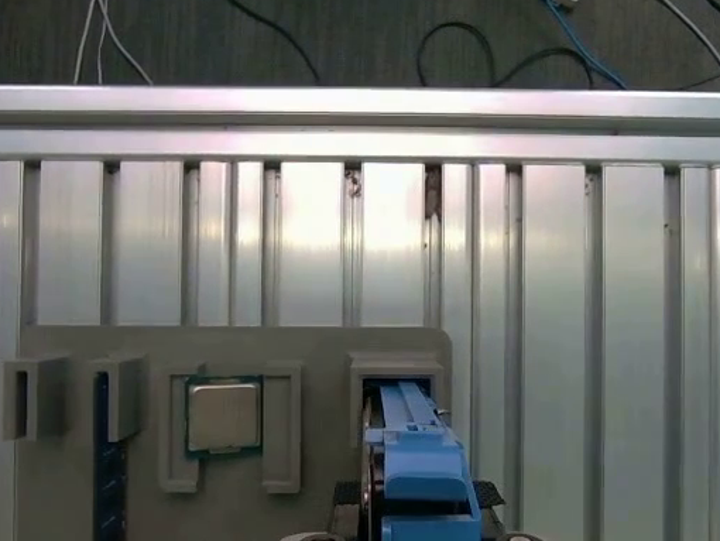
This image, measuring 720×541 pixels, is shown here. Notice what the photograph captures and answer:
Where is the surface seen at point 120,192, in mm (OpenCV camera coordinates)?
(-119, -39, 284)

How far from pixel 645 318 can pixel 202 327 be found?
0.22m

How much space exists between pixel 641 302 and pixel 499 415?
0.298 ft

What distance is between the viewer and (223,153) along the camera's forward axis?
28.1 centimetres

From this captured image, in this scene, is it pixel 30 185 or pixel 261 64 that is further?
pixel 261 64

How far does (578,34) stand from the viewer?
113.5 centimetres

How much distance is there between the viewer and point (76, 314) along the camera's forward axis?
0.914 ft

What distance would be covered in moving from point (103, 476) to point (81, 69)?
1.13 meters

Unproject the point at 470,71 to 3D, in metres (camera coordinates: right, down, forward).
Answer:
(0.224, -0.401, 1.135)

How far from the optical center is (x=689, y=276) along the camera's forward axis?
0.899 ft

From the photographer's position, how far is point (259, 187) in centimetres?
28.1

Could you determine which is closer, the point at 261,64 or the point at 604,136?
the point at 604,136

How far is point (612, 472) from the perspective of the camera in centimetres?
26.9

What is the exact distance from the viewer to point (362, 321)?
0.28 m

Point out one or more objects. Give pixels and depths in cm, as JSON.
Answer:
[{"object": "disk", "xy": [414, 510], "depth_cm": 12.4}, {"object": "small square processor chip", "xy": [222, 414], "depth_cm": 25.6}]

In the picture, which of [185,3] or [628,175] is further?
[185,3]

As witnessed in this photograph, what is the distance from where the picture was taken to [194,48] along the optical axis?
3.777ft

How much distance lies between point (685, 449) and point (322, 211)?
0.708 ft
